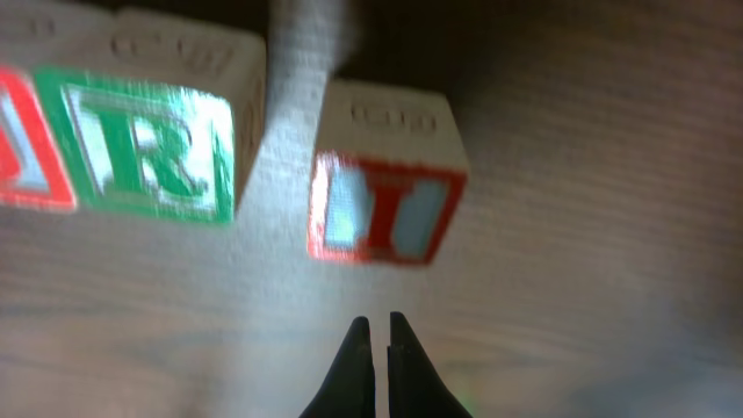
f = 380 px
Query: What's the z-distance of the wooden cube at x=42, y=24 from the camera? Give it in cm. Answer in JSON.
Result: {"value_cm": 6.7}
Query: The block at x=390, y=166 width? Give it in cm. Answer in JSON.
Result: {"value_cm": 2.8}
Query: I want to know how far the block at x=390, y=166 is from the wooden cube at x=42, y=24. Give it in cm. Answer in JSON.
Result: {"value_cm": 6.8}
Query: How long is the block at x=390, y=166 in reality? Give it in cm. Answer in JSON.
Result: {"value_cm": 4.1}
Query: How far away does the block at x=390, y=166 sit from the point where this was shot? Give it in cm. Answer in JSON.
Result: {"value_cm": 6.8}
